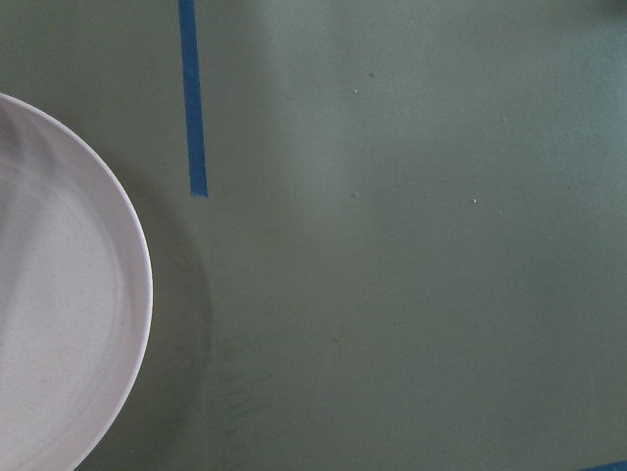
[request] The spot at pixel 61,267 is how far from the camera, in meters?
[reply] 0.254 meters
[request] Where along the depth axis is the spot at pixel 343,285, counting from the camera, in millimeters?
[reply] 292 millimeters
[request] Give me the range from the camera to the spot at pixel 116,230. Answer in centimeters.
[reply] 25.1 centimeters
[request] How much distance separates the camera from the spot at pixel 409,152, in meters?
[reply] 0.314 meters
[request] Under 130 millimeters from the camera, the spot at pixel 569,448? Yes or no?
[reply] no
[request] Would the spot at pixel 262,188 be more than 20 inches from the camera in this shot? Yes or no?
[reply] no
